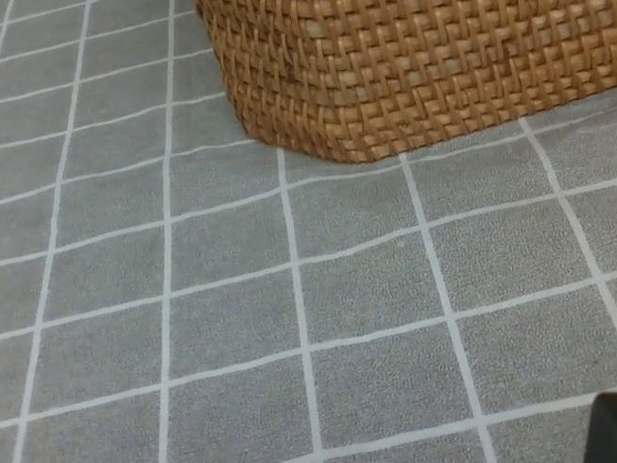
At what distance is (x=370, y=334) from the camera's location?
0.903ft

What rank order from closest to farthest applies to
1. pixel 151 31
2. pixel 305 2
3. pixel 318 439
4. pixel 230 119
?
pixel 318 439
pixel 305 2
pixel 230 119
pixel 151 31

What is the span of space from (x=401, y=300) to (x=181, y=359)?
7.6 centimetres

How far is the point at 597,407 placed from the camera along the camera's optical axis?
0.112 m

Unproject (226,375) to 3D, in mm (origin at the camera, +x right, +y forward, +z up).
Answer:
(-27, 276, -47)

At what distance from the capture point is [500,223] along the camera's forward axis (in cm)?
29.8

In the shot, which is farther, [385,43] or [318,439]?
[385,43]

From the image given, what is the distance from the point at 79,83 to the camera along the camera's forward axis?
16.86 inches

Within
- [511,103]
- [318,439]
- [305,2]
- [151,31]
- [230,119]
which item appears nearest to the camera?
[318,439]

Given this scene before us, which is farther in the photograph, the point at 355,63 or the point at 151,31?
the point at 151,31

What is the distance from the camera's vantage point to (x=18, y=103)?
0.428m

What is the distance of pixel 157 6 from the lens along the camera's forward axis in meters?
0.470

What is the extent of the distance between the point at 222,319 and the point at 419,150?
10.4cm

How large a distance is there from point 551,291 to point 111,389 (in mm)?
147

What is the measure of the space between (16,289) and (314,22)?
151 millimetres

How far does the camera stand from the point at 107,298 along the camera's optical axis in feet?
1.028

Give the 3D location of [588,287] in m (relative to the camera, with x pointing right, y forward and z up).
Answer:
(0.089, 0.270, -0.018)

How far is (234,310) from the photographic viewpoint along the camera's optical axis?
0.968 feet

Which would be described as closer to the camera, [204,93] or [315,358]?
[315,358]

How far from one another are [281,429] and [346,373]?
0.088 ft

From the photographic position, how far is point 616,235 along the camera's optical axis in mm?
283

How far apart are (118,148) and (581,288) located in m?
0.211

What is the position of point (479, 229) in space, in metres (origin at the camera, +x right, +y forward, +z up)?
(0.060, 0.298, 0.001)
